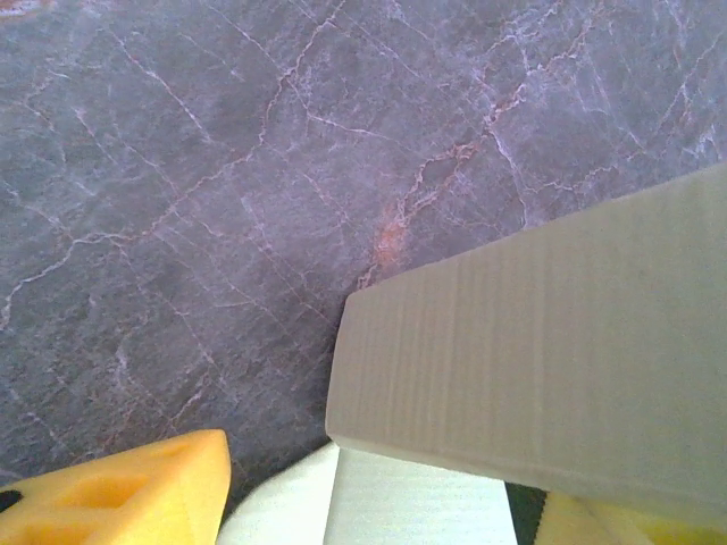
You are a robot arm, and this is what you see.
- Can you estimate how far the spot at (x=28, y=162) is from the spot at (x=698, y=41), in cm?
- 30.3 cm
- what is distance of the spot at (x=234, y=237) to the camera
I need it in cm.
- 11.9 cm
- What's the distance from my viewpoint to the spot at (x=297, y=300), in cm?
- 12.6 cm
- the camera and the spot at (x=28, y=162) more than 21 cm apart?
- Nope
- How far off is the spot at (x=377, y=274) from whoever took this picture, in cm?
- 13.9 cm
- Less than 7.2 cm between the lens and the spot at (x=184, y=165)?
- Nope
